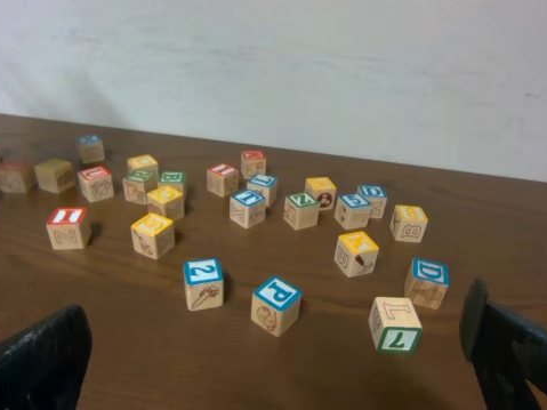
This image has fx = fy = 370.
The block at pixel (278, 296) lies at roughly 0.293 m from the camera.
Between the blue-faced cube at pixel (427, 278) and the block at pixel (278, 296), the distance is 0.137 m.
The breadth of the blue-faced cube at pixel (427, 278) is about 0.034 m.
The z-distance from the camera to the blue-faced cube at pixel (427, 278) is 0.326 m.
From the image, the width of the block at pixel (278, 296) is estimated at 0.042 m.
